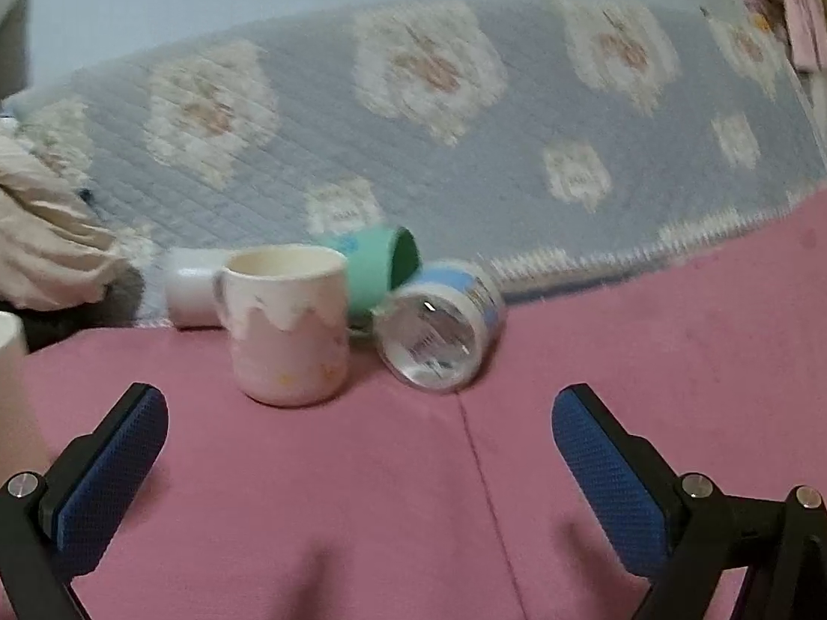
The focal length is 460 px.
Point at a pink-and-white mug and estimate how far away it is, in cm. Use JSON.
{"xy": [286, 324], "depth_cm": 26.9}
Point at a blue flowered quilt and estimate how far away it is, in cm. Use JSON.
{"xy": [437, 107], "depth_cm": 54.0}
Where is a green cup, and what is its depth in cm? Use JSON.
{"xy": [383, 272], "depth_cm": 37.3}
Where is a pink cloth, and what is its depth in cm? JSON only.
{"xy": [698, 347], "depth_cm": 26.2}
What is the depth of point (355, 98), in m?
0.547
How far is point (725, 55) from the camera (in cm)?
50.4
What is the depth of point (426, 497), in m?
0.215
